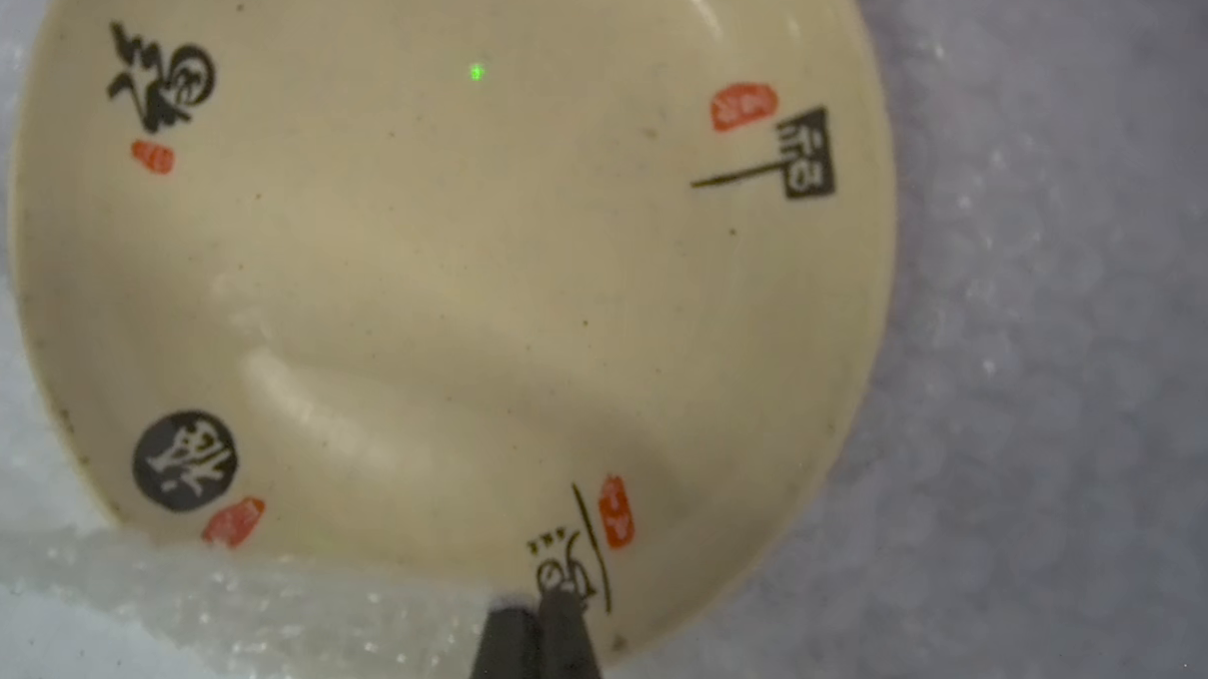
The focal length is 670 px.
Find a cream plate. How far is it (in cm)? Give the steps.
Pixel: (456, 150)
Endpoints: (36, 50), (889, 276)
Size in the image = sqrt((889 - 36)**2 + (276 - 50)**2) = 882 px
True size ~ 15.5 cm
Distance from the camera = focal length * true size / size in the image = 670 * 15.5 / 882 = 11.8 cm
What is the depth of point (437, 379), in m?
0.125
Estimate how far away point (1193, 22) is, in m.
0.110
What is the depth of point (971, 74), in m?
0.115
